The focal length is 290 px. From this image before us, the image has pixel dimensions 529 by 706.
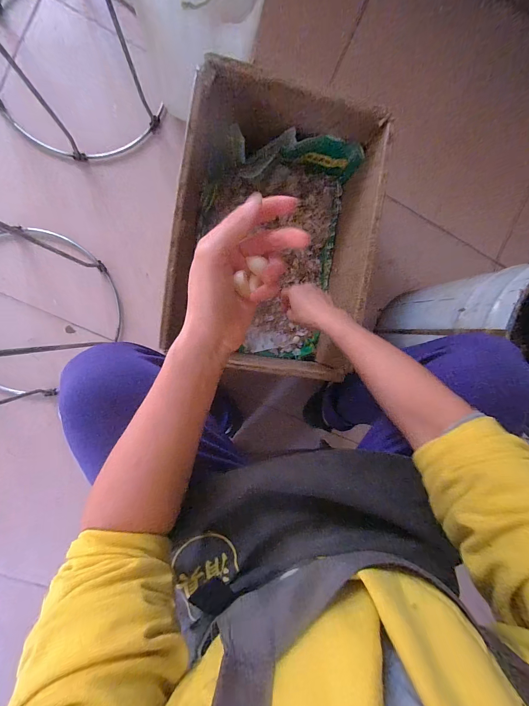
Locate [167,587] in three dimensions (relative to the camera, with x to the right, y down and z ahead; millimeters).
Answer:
(-76, 184, 228)

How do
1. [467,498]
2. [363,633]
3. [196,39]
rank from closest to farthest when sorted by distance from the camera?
[363,633] < [467,498] < [196,39]

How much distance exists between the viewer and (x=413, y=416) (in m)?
0.321

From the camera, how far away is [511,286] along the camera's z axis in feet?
1.394

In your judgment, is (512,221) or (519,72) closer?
(519,72)

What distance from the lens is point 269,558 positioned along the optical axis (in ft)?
1.019

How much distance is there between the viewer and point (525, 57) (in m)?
0.595

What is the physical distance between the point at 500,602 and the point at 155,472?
0.280m

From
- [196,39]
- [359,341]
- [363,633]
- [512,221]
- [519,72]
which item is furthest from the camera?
[512,221]

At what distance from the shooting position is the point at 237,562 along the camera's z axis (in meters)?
0.309

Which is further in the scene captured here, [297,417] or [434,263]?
[434,263]

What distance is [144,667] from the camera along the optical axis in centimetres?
17.9

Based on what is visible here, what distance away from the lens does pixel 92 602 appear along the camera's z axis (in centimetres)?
19.9

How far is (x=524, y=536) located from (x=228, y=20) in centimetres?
69.6

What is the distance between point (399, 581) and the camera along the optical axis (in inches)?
8.00

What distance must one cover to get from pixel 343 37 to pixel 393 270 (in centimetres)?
61.0

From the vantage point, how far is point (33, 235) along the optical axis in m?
0.625

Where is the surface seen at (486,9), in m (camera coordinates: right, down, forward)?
(0.461, -0.713, 0.603)

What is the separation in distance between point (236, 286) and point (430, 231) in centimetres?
79.7

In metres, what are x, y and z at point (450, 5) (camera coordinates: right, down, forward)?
(0.402, -0.749, 0.627)

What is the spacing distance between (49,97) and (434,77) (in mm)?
891

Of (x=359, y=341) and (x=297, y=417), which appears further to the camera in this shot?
(x=297, y=417)

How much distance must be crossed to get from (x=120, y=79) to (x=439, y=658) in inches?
38.37
